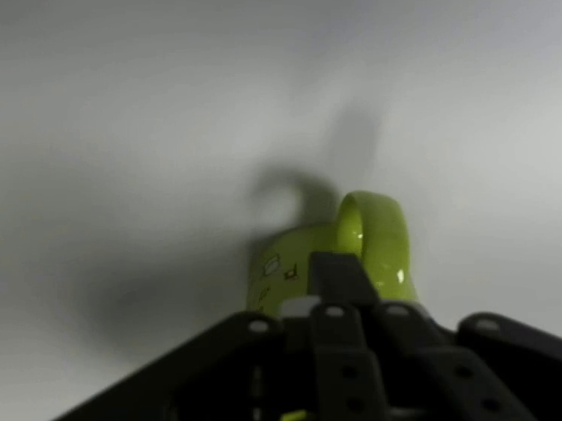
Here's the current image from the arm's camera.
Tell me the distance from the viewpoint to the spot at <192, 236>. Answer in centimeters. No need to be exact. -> about 28 centimeters
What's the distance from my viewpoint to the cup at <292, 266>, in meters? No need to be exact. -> about 0.25 meters
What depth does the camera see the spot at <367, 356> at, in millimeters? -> about 104 millimeters
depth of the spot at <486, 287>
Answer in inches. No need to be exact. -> about 12 inches
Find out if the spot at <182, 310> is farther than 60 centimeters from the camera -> no
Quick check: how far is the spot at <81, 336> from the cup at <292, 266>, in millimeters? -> about 147 millimeters
